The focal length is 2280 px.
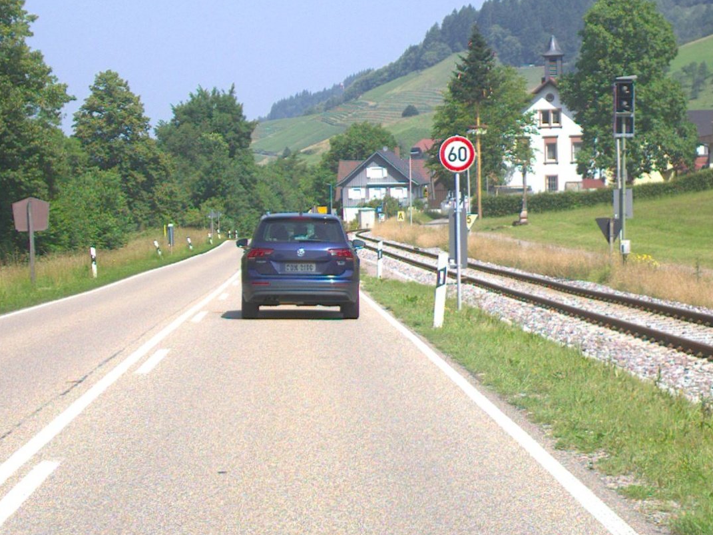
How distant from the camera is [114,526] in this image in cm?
1169

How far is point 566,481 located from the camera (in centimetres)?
1377

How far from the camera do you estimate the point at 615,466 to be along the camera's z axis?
1472cm

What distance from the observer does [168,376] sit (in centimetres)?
2308

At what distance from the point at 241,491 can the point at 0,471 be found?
6.09 ft

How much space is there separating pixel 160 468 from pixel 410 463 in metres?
1.65

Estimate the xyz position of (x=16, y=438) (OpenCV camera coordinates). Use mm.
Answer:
(-2426, 1211, 16284)

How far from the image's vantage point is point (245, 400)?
65.0 feet

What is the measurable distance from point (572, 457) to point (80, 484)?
135 inches

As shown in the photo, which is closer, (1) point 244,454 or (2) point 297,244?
(1) point 244,454

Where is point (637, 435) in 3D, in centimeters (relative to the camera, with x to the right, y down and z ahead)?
(205, 121, 1666)

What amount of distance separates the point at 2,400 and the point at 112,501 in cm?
789

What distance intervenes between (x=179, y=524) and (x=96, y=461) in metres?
3.16

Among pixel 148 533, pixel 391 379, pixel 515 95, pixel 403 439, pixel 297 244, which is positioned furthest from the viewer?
pixel 515 95

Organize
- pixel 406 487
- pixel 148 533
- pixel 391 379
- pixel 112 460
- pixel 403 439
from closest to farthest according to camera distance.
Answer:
pixel 148 533
pixel 406 487
pixel 112 460
pixel 403 439
pixel 391 379

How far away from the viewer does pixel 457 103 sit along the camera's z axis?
37.7 metres

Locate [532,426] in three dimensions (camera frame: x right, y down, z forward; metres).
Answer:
(1.35, 1.21, 17.52)

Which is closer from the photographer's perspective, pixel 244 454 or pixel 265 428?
pixel 244 454

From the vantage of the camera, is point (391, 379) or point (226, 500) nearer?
point (226, 500)

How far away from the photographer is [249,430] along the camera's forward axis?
1696 centimetres

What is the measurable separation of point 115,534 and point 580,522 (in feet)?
7.94

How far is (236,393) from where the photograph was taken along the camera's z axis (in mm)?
20745

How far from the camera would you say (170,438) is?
16.4 metres
